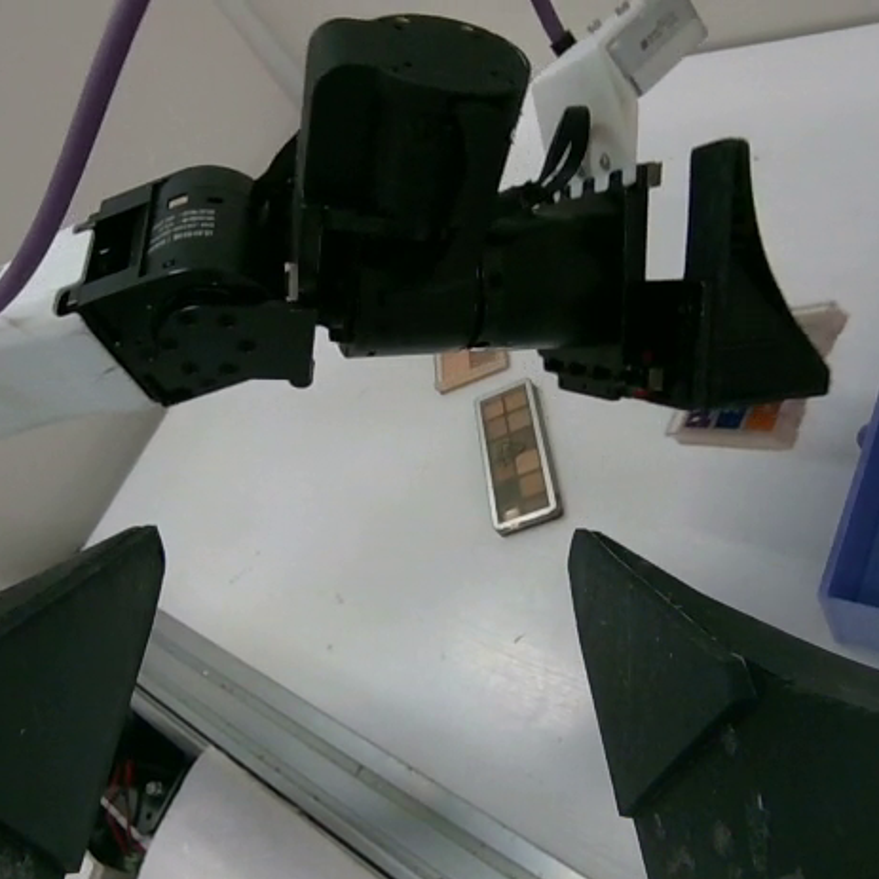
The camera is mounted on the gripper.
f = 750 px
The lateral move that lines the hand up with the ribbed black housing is 8.6 cm right.
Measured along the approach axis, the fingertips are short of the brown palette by 29.2 cm.
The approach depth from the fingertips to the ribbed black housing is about 15.7 cm.
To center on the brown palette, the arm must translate right.
